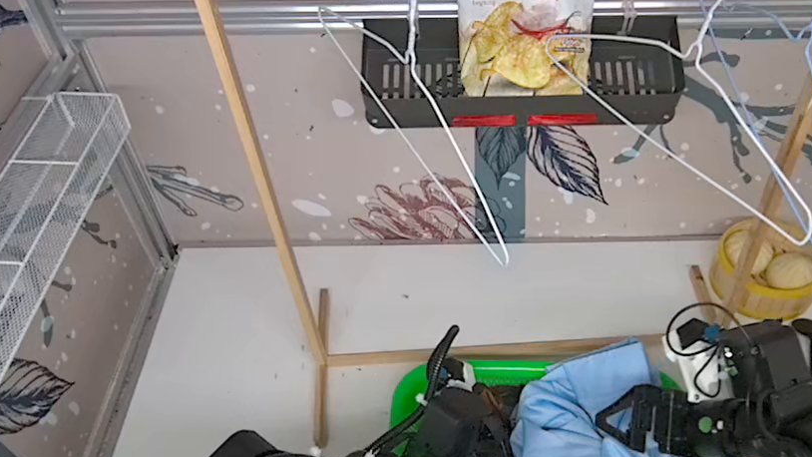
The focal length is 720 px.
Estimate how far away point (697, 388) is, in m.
0.73
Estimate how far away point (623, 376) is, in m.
0.90
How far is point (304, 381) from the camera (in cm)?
106.7
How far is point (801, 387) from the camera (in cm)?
63.8
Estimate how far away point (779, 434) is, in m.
0.62
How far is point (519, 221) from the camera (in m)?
1.26
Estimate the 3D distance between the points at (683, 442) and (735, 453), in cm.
5.3
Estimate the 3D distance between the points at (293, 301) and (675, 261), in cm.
62.1
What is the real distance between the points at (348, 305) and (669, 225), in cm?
57.3
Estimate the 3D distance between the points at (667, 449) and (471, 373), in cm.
28.1
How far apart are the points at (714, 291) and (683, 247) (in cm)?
12.7
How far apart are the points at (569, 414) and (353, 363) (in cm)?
34.1
